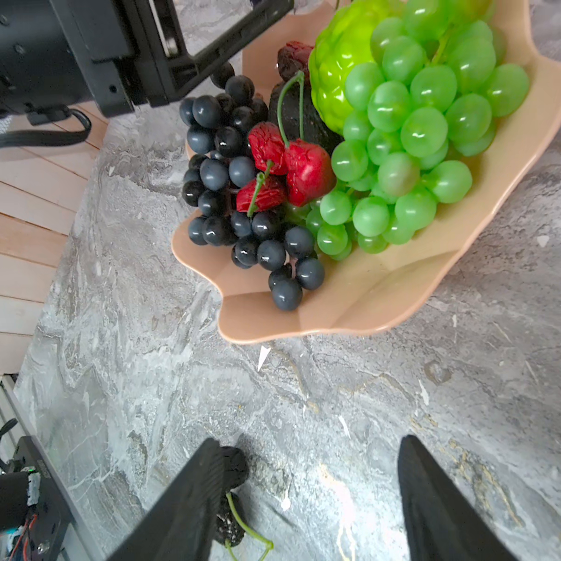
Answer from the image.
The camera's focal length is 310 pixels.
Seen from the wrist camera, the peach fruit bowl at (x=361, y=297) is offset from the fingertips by 31 mm to the right.
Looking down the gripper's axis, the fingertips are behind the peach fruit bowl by 84 mm.
